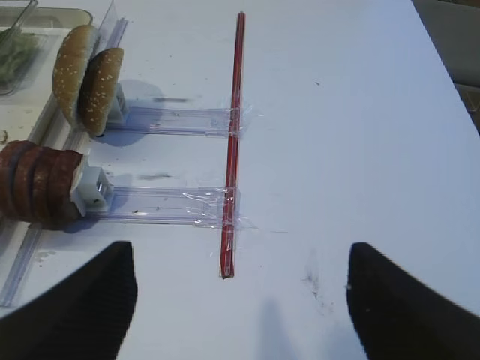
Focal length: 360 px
How far sideways must you move the gripper to be aligned with the thin red rod at [234, 143] in m?

0.006 m to the left

What forward distance along the gripper's pointing direction separates the fingertips from the thin red rod at [234, 143]?
[A] 0.270 m [B] 0.499 m

A

